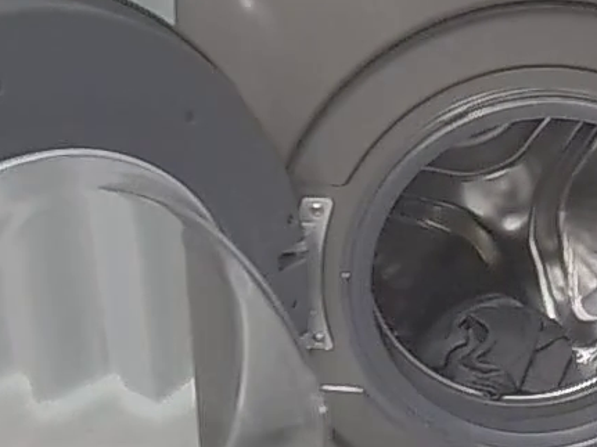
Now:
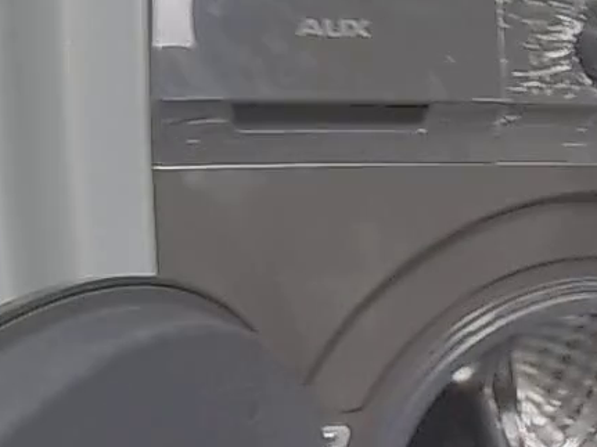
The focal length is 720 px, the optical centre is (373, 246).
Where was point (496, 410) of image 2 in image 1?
[540, 261]
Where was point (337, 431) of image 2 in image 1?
[322, 202]
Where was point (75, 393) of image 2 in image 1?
[2, 20]
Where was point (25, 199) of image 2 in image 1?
hidden
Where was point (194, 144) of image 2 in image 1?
out of view
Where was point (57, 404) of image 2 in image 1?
out of view
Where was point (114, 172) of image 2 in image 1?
hidden
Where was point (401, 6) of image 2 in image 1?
out of view
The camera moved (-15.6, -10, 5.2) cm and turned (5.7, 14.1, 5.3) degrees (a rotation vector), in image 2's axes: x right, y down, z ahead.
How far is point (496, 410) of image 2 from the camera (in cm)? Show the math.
In image 1: (540, 261)
Lens distortion: small
Corrected for the turn = (540, 261) rotated by (-5.7, -14.1, -5.3) degrees = (364, 325)
Disparity in x = 364 − 496 = -132 px
Pixels from centre = 364 − 373 = -9 px
Depth = (focal length × move right − pixels from centre × move ahead) ÷ disparity = (720 × (-15.6) − (-9) × 5.2) ÷ (-132) = (-11232 − (-46.8)) ÷ (-132) = -11185.2 ÷ (-132) = 84.7 cm
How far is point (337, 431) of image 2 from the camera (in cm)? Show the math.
In image 1: (322, 202)
Lens distortion: small
Corrected for the turn = (322, 202) rotated by (-5.7, -14.1, -5.3) degrees = (136, 287)
Disparity in x = 136 − 337 = -201 px
Pixels from centre = 136 − 373 = -237 px
Depth = (focal length × move right − pixels from centre × move ahead) ÷ disparity = (720 × (-15.6) − (-237) × 5.2) ÷ (-201) = (-11232 − (-1232.4)) ÷ (-201) = -9999.6 ÷ (-201) = 49.7 cm
